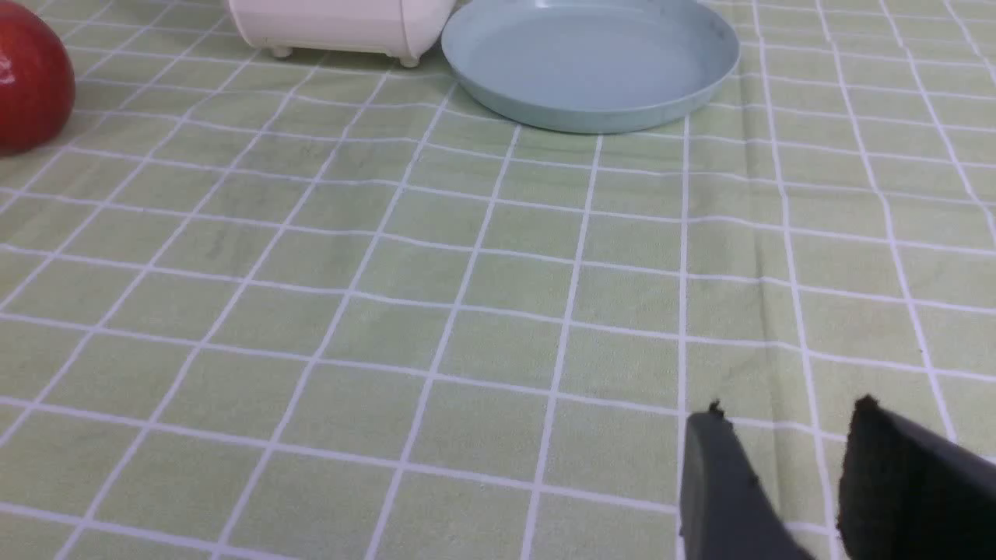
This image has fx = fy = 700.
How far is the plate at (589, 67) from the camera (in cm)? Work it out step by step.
Actual span ≈ 17.7 cm
Edge pixels: (452, 66), (735, 66)
Span in pixels = 735 − 452 = 283 px
Distance from the camera = focal length × actual span / span in pixels = 700 × 17.7 / 283 = 43.8 cm
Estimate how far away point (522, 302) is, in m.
0.307
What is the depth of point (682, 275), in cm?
32.0
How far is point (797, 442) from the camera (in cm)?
25.3
